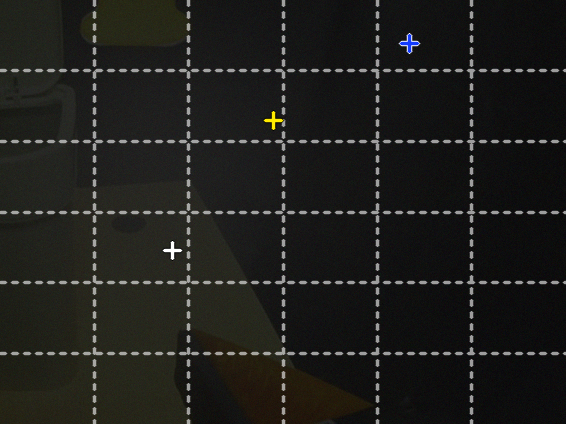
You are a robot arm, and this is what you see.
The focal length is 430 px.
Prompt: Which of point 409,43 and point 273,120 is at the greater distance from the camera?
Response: point 273,120

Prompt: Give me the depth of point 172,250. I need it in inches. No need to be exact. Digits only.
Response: 24

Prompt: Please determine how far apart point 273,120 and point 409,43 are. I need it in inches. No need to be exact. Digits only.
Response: 12

